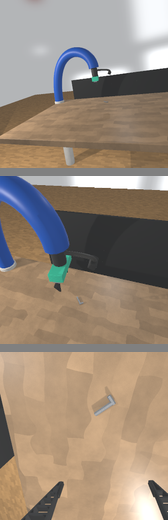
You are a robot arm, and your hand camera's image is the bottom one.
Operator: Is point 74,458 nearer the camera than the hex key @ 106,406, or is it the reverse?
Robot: hex key @ 106,406
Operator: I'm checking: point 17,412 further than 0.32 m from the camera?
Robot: No.
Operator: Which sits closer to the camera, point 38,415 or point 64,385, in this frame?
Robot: point 64,385
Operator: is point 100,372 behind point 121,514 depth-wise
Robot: No.
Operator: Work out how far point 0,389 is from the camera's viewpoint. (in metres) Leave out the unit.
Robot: 0.226
